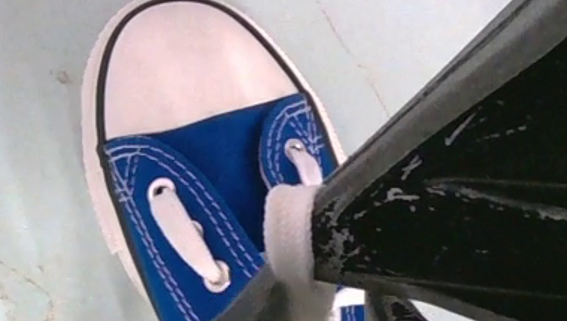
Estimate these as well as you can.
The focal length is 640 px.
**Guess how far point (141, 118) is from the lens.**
21.6 cm

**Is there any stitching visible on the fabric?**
Yes, there are lines of pale stitching on the fabric.

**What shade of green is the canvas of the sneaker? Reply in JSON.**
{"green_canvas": false, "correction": "The canvas of the sneaker is blue, not green."}

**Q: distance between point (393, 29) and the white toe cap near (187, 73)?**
11.0 cm

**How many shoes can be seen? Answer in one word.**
One

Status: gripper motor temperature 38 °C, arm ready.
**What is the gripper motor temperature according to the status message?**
The gripper motor temperature is 38 °C.

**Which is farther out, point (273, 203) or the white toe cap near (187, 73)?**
The white toe cap near (187, 73)

